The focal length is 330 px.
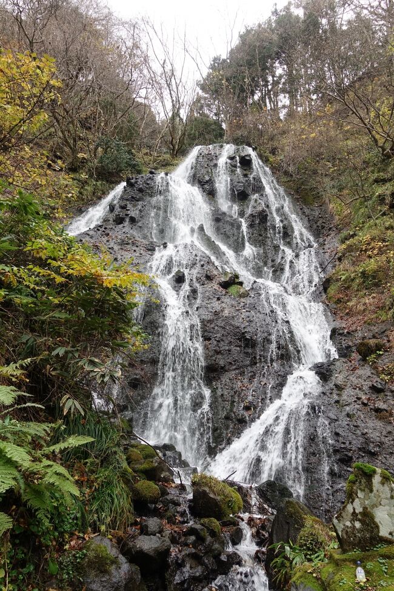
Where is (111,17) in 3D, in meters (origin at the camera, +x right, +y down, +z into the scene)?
(-5.92, -19.15, 22.77)

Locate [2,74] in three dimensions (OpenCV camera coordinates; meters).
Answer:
(-2.94, -3.35, 5.00)

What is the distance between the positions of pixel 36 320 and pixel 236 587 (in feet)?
13.5

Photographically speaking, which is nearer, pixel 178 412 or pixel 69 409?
pixel 69 409

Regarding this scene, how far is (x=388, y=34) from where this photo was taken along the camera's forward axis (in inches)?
530

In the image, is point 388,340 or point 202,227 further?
point 202,227

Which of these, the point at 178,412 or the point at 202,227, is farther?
the point at 202,227

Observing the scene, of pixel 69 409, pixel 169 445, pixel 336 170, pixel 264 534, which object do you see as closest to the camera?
pixel 69 409

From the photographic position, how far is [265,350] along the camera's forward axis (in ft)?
34.3

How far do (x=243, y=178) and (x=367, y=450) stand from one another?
1587 centimetres

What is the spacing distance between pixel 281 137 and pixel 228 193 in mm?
8415

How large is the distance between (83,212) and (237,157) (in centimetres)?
999

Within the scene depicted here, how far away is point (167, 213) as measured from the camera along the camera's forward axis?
1650 centimetres

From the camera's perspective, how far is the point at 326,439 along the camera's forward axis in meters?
7.59

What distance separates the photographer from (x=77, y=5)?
67.2ft

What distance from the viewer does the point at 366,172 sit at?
15.5 metres

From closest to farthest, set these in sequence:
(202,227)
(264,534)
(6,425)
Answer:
(6,425) < (264,534) < (202,227)

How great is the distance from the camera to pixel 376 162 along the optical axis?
15273 mm

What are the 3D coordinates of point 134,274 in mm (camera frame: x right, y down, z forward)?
(-725, -240, 3848)

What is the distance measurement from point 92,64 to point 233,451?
19.0m

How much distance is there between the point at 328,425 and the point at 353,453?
2.60 ft

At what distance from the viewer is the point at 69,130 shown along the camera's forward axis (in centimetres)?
1827

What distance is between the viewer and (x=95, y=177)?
18.6 m
